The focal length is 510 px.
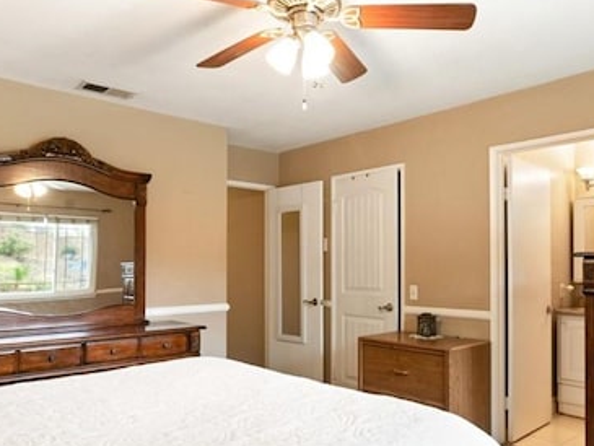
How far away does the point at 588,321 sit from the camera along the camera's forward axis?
2.56m

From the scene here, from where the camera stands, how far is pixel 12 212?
3.39 metres

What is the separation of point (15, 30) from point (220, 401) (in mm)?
2180

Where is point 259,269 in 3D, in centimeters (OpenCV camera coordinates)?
(-39, 51, 548)

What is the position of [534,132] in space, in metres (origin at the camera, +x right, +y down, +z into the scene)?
(1.59, -0.60, 3.32)

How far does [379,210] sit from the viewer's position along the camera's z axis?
429 centimetres

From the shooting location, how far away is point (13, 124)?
346 cm

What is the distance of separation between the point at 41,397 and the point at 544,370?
3.57 m

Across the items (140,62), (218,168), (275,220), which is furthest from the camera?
(275,220)

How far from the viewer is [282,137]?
4.79 m

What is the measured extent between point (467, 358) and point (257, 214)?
9.85ft

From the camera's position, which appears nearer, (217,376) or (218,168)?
(217,376)

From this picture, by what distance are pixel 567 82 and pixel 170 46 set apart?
2.42m

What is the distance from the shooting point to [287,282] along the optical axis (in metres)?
5.13

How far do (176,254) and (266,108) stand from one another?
4.45ft

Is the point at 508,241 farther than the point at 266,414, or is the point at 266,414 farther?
the point at 508,241

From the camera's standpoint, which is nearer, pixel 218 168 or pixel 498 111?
pixel 498 111

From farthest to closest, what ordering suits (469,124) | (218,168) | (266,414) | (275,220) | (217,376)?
(275,220) > (218,168) > (469,124) > (217,376) > (266,414)

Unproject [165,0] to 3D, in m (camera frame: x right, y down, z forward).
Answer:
(-0.58, -0.99, 2.38)

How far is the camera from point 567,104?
10.3 feet

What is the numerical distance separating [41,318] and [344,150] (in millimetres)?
2771

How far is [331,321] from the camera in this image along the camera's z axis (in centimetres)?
464

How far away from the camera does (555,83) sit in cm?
321
